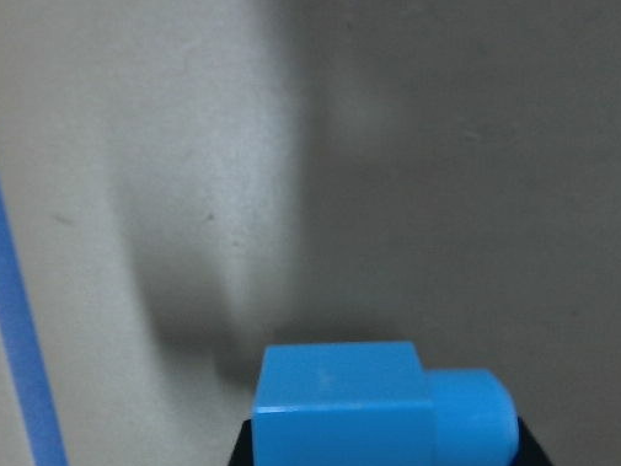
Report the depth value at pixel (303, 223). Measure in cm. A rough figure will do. Roughly 15 centimetres.
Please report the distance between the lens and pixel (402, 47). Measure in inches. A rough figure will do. Depth: 5 inches.
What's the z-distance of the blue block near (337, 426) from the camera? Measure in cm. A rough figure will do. Approximately 11 centimetres.
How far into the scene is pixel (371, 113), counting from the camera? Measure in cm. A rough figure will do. 14 centimetres from the camera.
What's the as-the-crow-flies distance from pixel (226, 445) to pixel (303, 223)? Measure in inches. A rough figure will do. roughly 3 inches
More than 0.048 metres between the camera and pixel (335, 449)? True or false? True
